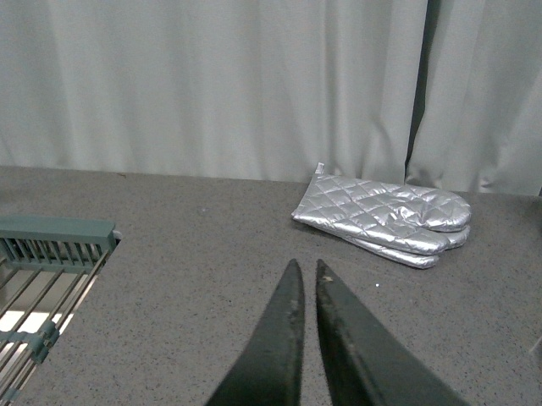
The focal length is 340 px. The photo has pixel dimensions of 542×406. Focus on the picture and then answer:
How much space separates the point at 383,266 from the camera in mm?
480

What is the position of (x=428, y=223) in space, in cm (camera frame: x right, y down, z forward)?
(23.8, 2.3, 50.7)

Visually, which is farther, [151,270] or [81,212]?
[81,212]

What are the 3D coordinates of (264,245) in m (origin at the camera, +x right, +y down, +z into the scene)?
(-0.009, 0.056, 0.505)

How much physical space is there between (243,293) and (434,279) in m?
0.260

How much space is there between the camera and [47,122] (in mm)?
638

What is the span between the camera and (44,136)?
65.6 centimetres

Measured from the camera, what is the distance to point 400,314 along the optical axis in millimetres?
409

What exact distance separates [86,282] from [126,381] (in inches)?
7.06

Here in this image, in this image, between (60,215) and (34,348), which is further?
(60,215)

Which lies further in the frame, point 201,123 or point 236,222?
point 201,123

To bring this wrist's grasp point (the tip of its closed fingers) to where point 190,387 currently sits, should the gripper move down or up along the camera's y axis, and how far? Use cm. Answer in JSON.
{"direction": "down", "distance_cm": 15.6}

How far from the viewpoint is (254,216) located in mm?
567

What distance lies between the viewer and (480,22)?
0.496 meters

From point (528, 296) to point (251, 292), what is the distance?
364 millimetres

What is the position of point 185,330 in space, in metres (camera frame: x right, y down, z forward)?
(-0.097, 0.138, 0.379)

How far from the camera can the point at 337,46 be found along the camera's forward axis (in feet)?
1.738

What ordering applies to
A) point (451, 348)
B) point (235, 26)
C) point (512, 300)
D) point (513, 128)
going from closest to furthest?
point (451, 348)
point (512, 300)
point (235, 26)
point (513, 128)

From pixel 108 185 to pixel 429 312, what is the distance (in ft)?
1.883

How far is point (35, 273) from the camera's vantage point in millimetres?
489

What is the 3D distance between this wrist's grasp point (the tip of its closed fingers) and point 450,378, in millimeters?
335

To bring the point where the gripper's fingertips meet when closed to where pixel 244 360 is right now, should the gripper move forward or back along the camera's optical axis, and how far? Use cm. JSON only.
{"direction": "back", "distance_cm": 3.9}

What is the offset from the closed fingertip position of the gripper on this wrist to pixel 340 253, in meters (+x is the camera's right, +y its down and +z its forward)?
(0.093, 0.048, 0.396)

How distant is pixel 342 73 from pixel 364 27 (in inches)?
2.82

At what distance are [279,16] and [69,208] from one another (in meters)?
0.464

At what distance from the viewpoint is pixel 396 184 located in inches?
23.19

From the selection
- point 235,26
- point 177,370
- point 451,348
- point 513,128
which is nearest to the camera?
point 177,370
